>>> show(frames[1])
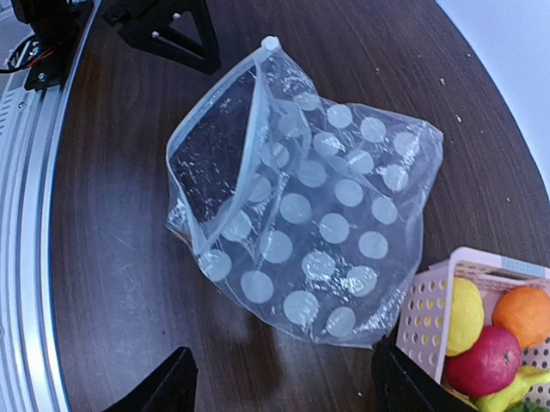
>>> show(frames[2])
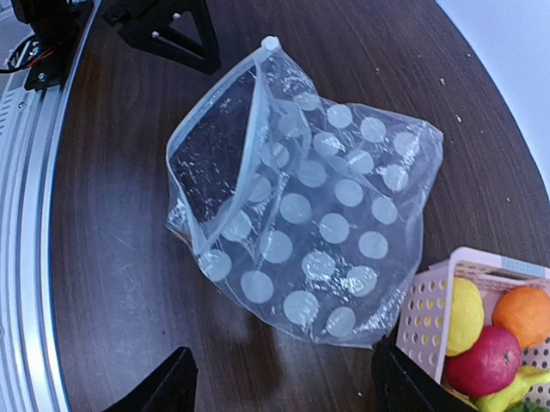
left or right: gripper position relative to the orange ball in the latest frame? left
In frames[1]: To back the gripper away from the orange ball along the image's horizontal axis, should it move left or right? left
